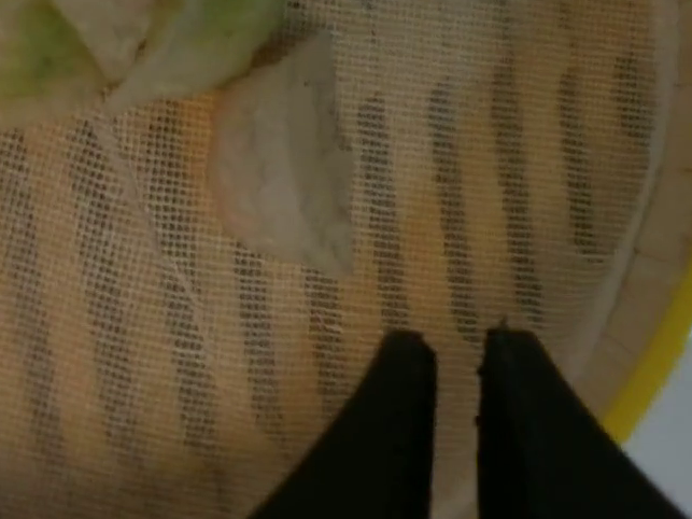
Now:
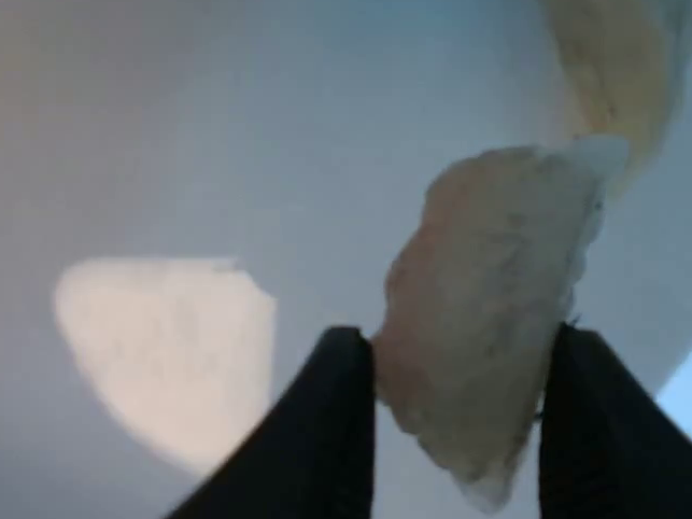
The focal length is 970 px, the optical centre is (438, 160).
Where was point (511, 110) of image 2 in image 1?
out of view
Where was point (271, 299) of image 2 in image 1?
out of view
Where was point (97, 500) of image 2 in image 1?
out of view
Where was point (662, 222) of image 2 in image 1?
out of view
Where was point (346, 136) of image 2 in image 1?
out of view
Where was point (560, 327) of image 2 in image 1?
on the gripper
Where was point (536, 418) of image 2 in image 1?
on the gripper
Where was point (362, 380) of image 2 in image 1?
on the gripper
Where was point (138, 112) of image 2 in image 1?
out of view
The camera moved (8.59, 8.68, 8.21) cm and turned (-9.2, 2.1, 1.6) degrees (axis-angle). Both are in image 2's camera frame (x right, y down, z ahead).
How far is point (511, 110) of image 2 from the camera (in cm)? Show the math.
In image 1: out of view, so can't triangulate
Depth by eye ~ 17.1 cm
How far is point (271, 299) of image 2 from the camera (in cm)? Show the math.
In image 1: out of view, so can't triangulate
Depth by eye ~ 16.9 cm
